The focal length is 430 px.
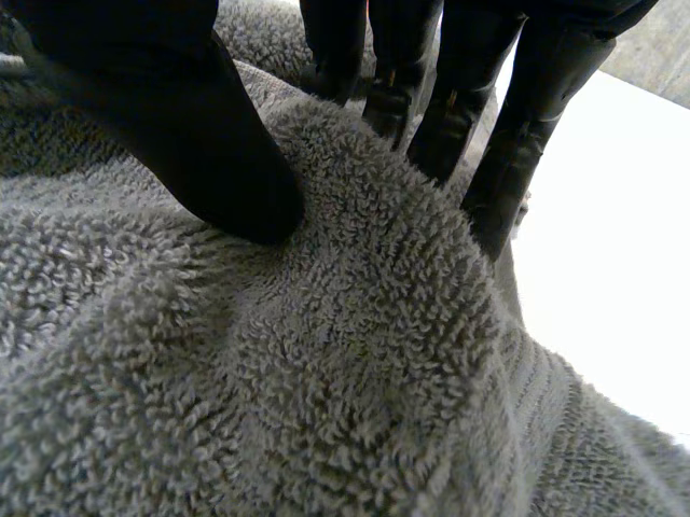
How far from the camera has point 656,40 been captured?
509mm

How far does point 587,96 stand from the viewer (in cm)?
43.9

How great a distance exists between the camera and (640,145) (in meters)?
0.38

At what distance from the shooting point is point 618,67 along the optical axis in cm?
54.6

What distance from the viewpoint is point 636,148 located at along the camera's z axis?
1.220 feet

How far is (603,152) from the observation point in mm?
355

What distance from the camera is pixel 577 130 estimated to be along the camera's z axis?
37.5 cm
